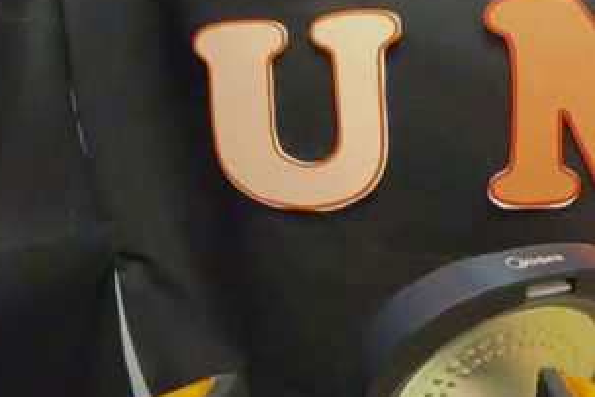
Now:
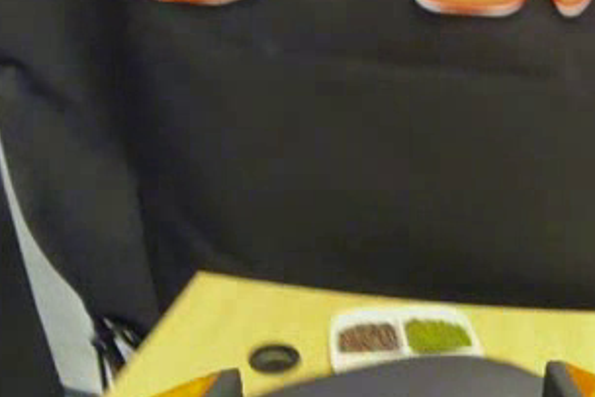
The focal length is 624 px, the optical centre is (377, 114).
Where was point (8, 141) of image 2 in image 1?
[134, 328]
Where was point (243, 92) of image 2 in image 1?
[352, 282]
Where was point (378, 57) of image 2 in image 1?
[465, 250]
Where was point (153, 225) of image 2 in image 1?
out of view
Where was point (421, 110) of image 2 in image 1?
hidden
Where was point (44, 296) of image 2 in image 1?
out of view
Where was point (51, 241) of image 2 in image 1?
out of view
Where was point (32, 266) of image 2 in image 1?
out of view
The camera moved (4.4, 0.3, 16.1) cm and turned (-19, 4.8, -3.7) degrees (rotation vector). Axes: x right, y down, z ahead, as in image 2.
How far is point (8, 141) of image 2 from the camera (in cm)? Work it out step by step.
In image 1: (134, 328)
Lens distortion: too large to triangulate
Depth ≈ 83.1 cm
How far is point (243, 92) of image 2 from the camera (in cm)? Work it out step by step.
In image 1: (352, 282)
Lens distortion: too large to triangulate
Depth ≈ 74.8 cm
